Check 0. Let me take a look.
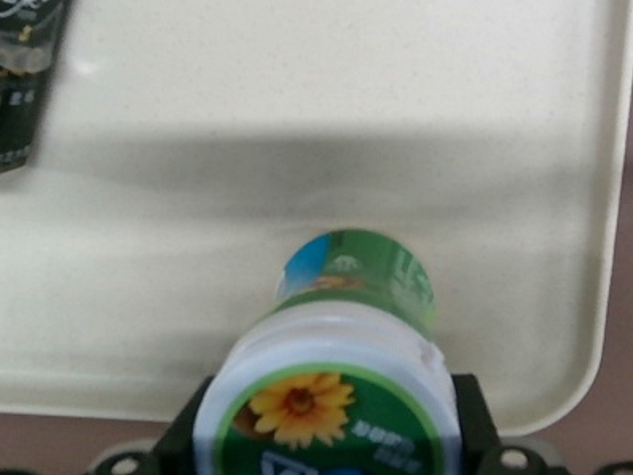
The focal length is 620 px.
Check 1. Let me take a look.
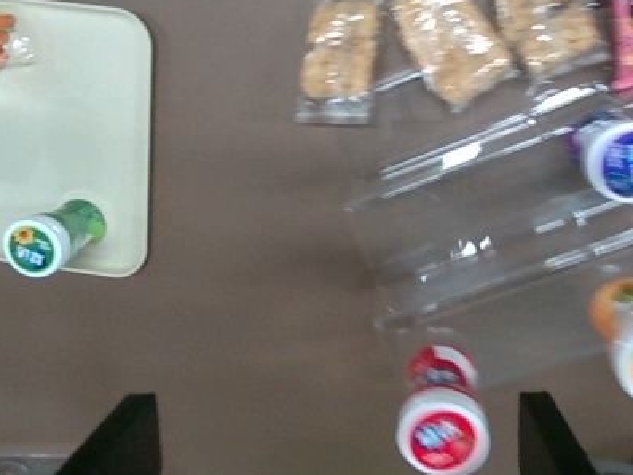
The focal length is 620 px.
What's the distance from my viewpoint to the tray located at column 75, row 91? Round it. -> 61 centimeters
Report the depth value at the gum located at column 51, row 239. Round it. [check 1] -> 57 centimeters
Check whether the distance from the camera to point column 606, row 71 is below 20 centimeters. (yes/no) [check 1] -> no
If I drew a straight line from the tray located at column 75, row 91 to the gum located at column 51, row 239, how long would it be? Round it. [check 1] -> 15 centimeters
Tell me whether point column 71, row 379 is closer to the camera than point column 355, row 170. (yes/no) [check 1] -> no
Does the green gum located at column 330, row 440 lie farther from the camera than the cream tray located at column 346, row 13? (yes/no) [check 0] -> no
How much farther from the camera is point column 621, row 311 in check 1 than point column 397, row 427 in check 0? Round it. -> 27 centimeters
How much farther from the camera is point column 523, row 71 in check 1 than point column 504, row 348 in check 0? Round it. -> 31 centimeters
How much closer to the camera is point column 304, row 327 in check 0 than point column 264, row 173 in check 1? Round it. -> 48 centimeters
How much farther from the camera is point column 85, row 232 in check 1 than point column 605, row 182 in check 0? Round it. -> 43 centimeters
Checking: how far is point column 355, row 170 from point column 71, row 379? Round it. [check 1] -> 40 centimeters
